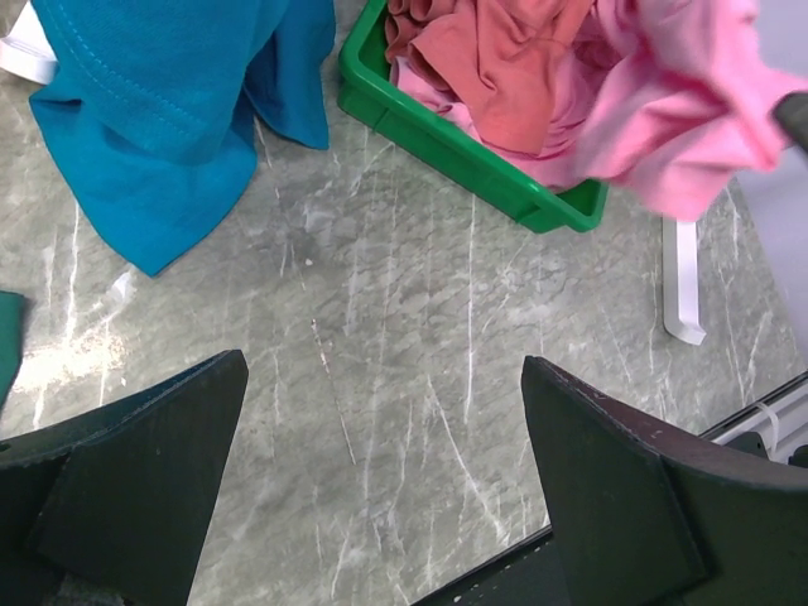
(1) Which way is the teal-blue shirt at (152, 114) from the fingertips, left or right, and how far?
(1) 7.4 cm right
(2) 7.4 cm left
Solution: (2) 7.4 cm left
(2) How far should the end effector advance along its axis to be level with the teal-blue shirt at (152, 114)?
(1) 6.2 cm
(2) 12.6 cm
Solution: (1) 6.2 cm
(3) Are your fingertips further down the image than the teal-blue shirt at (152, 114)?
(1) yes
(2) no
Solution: (1) yes
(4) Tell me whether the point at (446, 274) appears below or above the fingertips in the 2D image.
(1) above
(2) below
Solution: (1) above
